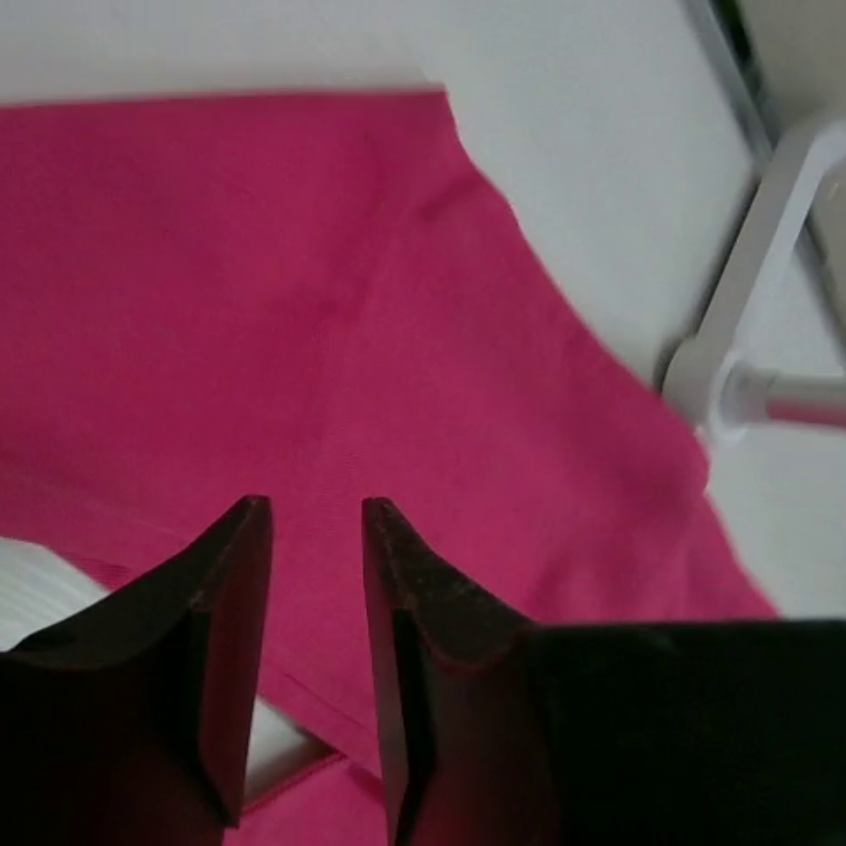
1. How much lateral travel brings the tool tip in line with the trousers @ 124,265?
left 5.7 centimetres
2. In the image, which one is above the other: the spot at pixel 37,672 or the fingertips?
the fingertips
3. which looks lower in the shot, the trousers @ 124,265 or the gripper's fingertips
the gripper's fingertips
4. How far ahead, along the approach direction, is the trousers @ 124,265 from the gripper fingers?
about 8.3 centimetres
